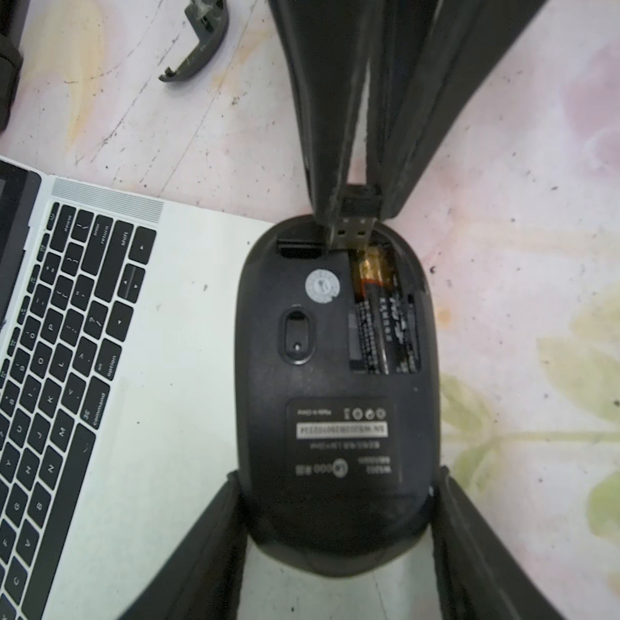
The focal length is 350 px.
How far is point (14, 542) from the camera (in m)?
0.19
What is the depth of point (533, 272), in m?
0.11
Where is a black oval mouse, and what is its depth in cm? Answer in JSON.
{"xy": [335, 339], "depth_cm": 9.2}
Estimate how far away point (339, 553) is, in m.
0.08
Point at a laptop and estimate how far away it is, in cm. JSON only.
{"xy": [42, 450], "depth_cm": 18.7}
